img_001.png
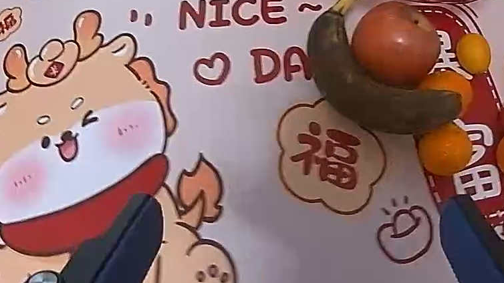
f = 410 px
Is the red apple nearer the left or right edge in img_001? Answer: Right
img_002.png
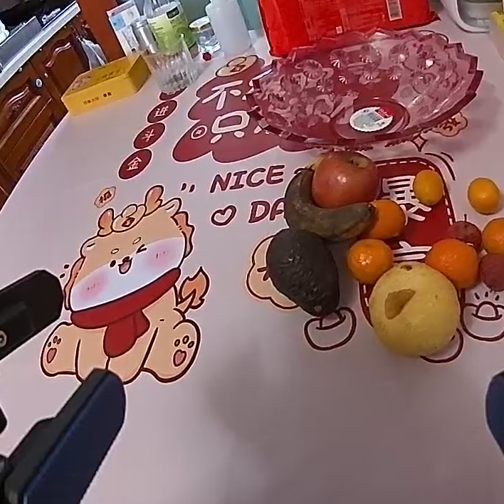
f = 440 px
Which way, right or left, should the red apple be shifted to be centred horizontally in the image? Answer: Left
